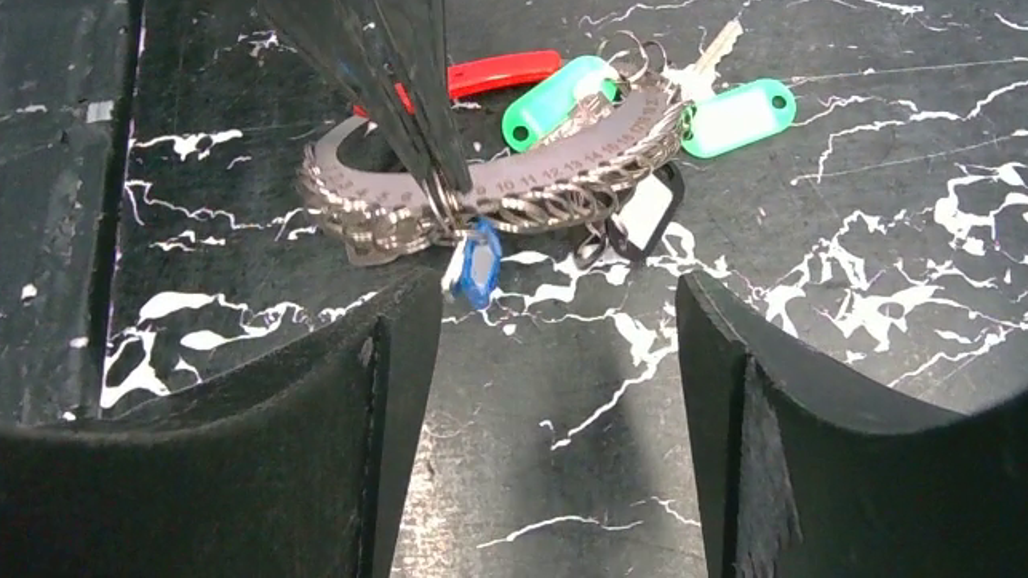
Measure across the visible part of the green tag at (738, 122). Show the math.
True size: about 2.2 cm
Edge pixels: (727, 92), (747, 144)
Size in the image = sqrt((747 - 727)^2 + (144 - 92)^2) = 56 px
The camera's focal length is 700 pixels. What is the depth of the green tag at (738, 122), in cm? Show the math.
Depth = focal length * true size / size in the image = 700 * 2.2 / 56 = 27.5 cm
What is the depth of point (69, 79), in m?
0.283
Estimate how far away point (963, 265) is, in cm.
25.4
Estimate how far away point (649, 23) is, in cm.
28.7
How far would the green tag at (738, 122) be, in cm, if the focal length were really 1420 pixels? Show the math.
Depth = focal length * true size / size in the image = 1420 * 2.2 / 56 = 55.8 cm
